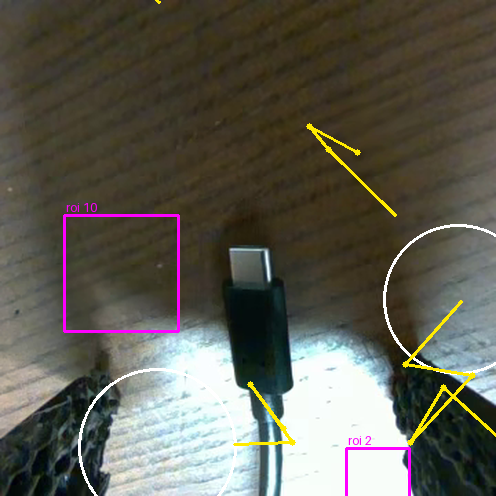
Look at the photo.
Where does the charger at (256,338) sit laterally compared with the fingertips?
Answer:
For the fingers to line up with the charger at (256,338), the hand should shift 0.4 cm right.
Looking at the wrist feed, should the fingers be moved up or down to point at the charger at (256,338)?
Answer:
Going by the hand-eye camera, the hand must shift toward the charger at (256,338) up.
